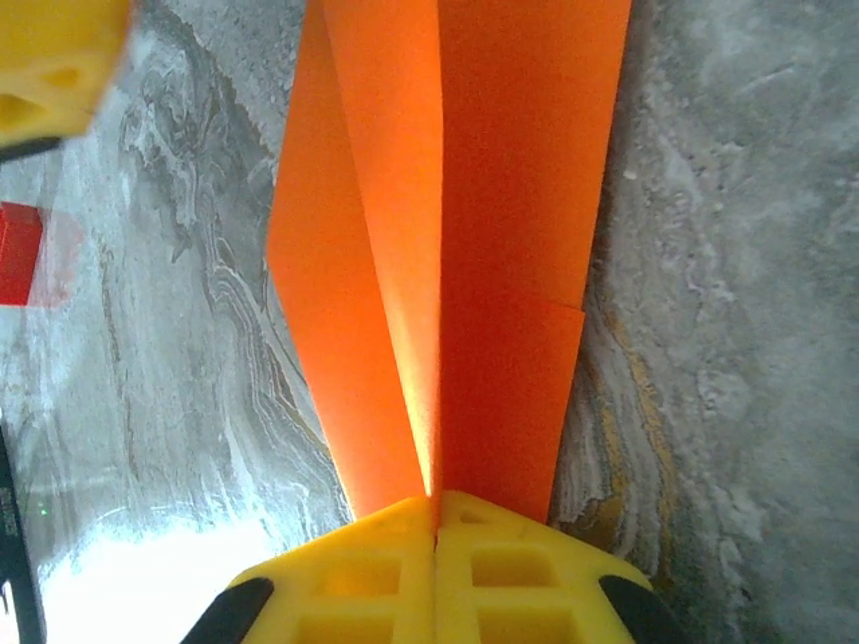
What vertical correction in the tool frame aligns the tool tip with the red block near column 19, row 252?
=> Down by 3.3 centimetres.
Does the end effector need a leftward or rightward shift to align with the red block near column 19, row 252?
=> Left.
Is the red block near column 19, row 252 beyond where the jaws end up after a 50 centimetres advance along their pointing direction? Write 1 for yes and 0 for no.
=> 0
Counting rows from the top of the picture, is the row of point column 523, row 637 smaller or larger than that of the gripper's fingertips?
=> Larger.
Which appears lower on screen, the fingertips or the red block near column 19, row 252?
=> The fingertips.
